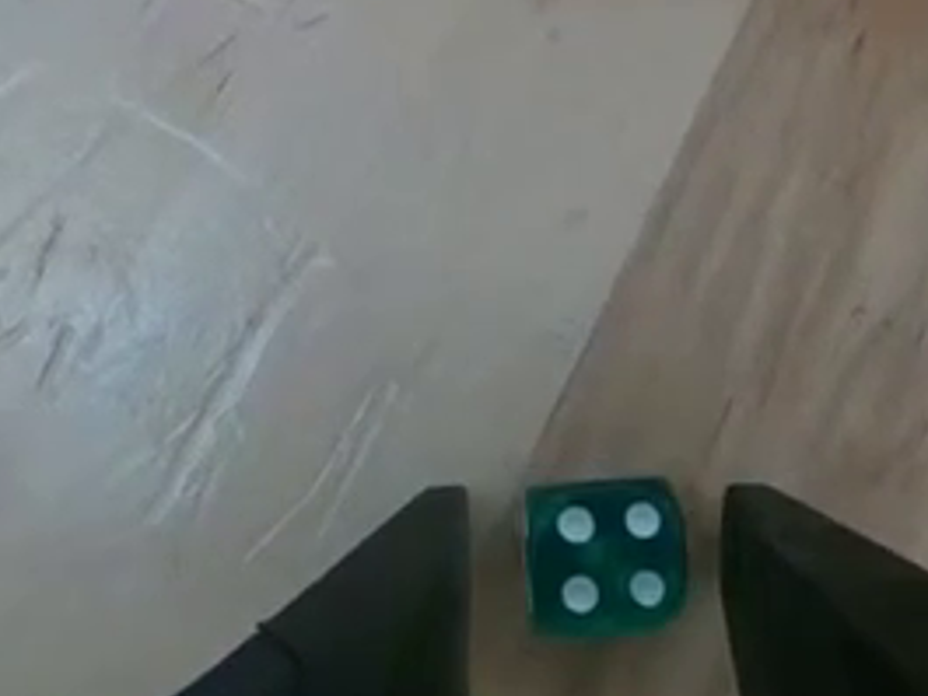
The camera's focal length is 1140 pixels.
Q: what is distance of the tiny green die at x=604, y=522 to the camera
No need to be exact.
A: 10 cm.
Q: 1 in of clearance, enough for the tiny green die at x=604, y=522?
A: Yes.
